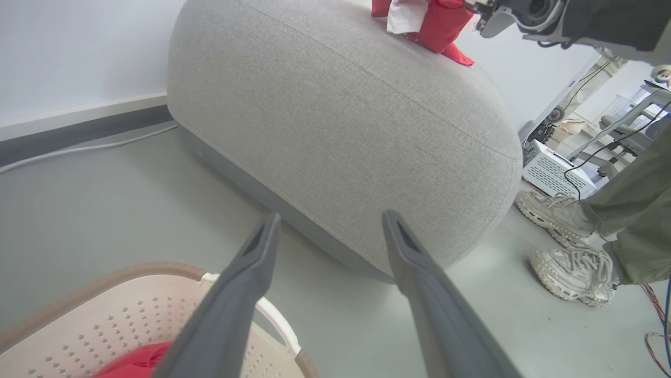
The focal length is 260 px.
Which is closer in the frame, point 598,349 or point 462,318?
point 462,318

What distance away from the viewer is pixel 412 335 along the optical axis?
455 millimetres

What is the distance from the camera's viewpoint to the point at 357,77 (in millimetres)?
300

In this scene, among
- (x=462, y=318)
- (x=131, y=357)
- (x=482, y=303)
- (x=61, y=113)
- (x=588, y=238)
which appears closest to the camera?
(x=462, y=318)

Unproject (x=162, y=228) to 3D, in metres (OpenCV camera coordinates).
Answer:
(-0.291, 0.048, 0.417)

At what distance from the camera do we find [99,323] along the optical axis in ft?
0.705

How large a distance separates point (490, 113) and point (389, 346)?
0.387m

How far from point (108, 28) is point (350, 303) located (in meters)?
0.637

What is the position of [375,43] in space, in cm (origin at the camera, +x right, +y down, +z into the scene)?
(5.0, -20.1, 32.7)

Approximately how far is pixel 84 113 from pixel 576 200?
147.5 centimetres

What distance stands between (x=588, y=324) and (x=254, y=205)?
3.127 feet

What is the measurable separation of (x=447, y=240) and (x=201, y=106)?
0.410 m

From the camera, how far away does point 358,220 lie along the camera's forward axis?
0.357m

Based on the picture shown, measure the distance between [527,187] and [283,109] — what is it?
141.6 cm

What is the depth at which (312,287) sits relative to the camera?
1.487ft

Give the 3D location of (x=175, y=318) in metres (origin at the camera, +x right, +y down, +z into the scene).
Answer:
(-0.169, 0.125, 0.259)

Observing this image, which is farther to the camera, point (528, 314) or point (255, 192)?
point (528, 314)

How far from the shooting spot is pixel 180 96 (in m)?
0.405

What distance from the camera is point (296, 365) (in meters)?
0.218

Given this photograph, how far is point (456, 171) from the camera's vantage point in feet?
0.949

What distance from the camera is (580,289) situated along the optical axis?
692mm

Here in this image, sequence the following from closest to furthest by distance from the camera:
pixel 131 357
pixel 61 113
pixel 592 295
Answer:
1. pixel 131 357
2. pixel 61 113
3. pixel 592 295
